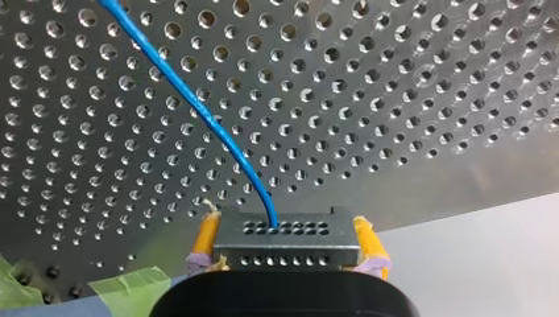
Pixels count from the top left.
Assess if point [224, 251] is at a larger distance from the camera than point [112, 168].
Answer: no
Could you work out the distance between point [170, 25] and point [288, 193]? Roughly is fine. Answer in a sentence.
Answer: The distance is about 5 inches.
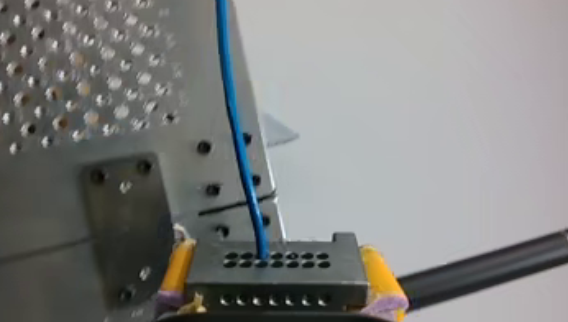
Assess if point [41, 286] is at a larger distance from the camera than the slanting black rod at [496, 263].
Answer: no
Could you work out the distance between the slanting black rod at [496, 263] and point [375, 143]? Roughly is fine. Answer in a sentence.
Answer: The distance is about 6 inches.
